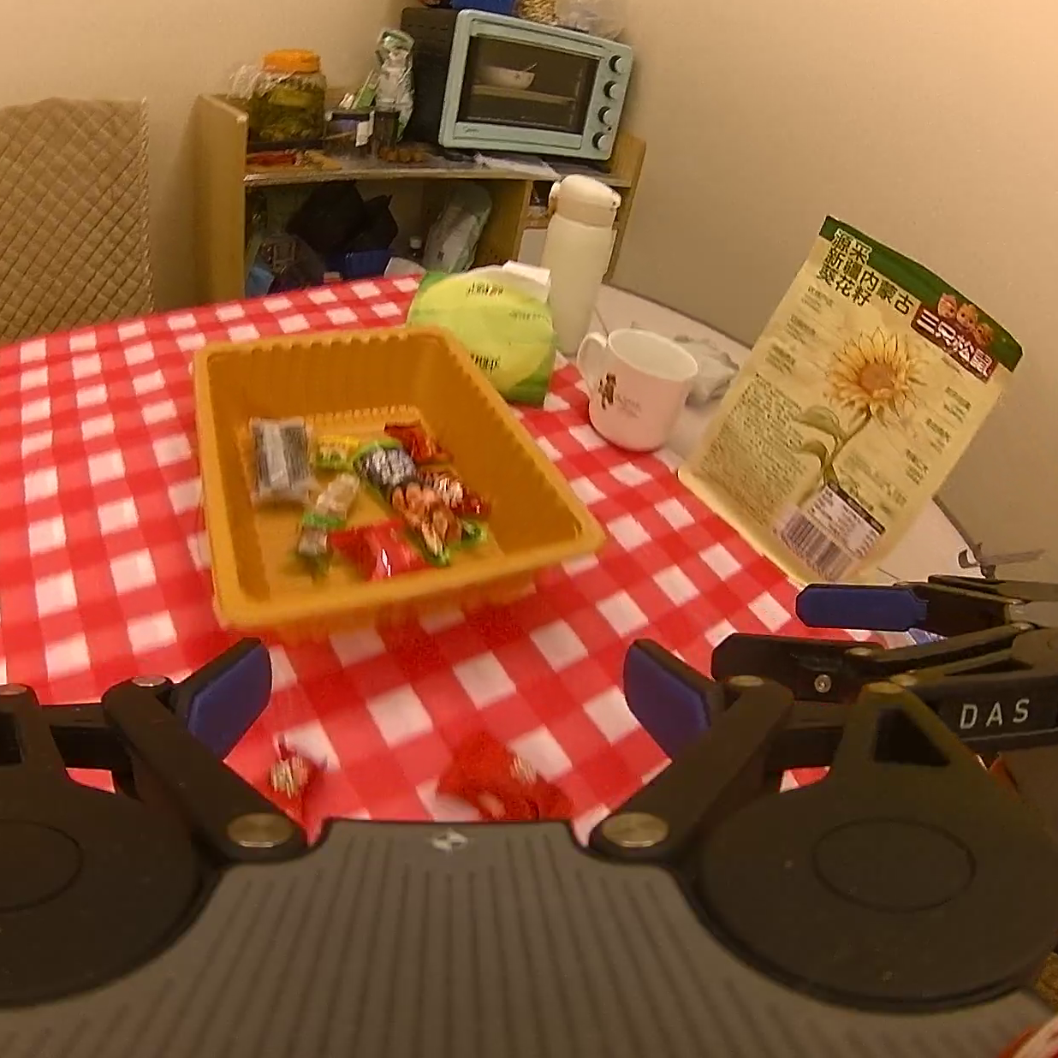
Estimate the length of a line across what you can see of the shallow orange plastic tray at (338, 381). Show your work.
Actual size ≈ 21.5 cm
Edges: (203, 495), (546, 458)
Apparent size = √((546 - 203)² + (495 - 458)²) = 345 px
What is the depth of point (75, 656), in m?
0.317
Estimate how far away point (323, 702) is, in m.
0.330
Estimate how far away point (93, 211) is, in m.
0.964
